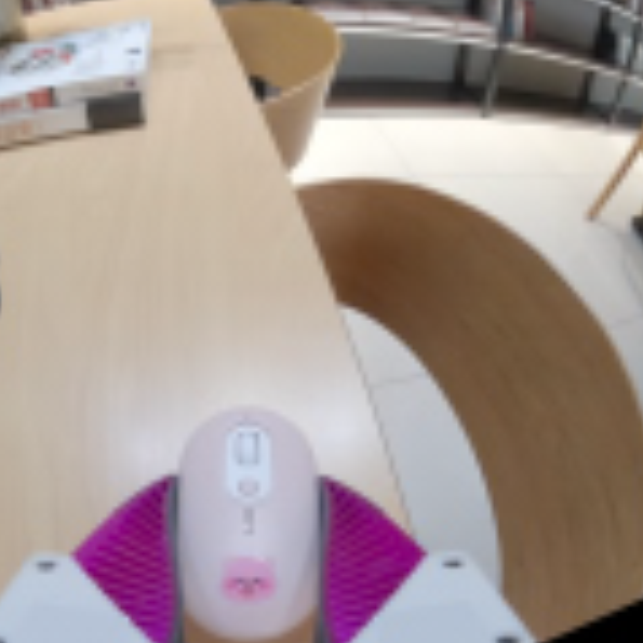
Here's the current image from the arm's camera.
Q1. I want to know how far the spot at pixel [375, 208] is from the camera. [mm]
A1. About 423 mm from the camera.

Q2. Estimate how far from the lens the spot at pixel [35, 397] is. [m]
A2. Around 0.22 m.

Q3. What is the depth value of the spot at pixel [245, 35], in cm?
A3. The camera is 81 cm from the spot at pixel [245, 35].

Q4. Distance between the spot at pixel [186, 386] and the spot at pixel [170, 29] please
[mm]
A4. About 602 mm.

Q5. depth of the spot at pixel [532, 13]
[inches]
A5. Its depth is about 73 in.

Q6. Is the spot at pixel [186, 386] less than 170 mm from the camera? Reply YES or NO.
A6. NO

